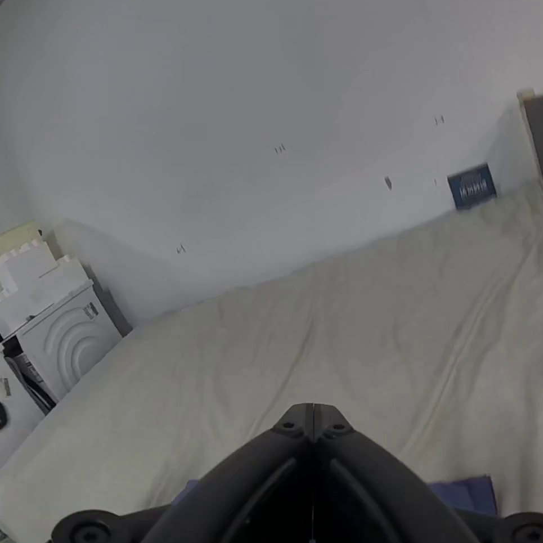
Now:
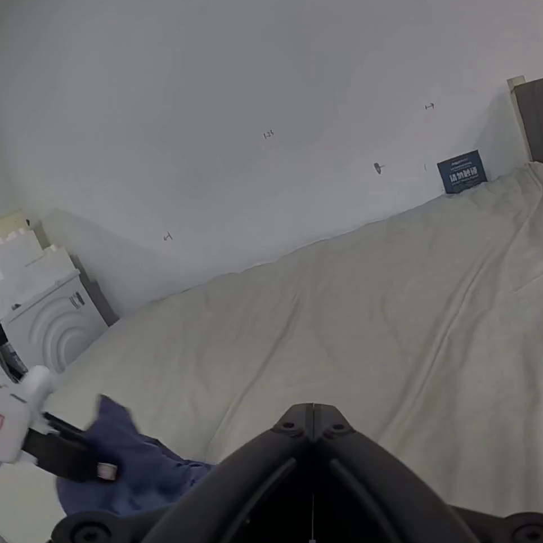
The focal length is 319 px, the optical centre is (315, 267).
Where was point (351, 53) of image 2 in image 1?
[361, 67]
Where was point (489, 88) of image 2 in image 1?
[498, 101]
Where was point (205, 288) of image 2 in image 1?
[218, 302]
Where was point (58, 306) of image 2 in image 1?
[72, 316]
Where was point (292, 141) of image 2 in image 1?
[303, 156]
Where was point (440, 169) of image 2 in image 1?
[450, 183]
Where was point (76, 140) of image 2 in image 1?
[87, 152]
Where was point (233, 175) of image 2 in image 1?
[245, 189]
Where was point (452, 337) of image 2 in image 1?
[460, 368]
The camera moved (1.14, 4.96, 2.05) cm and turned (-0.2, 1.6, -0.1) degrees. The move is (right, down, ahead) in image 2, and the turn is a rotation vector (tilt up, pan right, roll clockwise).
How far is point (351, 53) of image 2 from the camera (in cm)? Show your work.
In image 1: (361, 67)
Lens distortion: too large to triangulate
Estimated depth ≈ 100.0 cm
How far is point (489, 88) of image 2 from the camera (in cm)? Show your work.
In image 1: (498, 101)
Lens distortion: too large to triangulate
Estimated depth ≈ 97.3 cm
